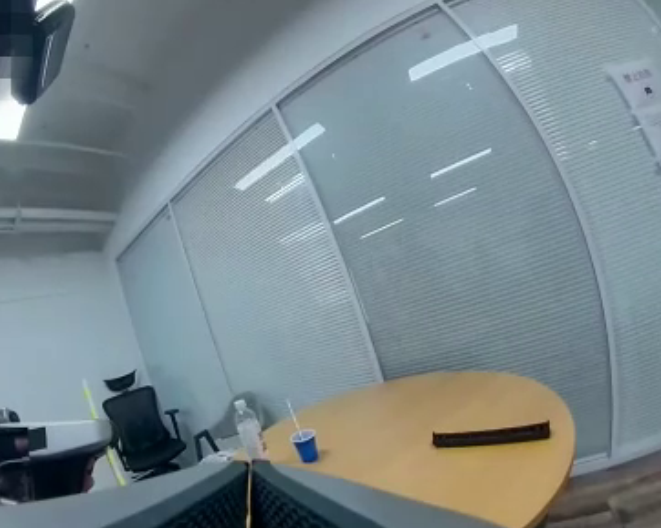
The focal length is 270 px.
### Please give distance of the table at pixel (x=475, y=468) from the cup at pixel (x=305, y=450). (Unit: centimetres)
42.4 cm

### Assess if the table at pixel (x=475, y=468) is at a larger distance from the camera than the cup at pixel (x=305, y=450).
no

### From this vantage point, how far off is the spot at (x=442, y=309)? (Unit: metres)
1.262 m

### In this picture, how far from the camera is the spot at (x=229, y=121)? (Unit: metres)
1.761 m

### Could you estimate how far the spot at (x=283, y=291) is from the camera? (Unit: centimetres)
158.3 cm

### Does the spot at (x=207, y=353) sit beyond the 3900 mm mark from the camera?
no

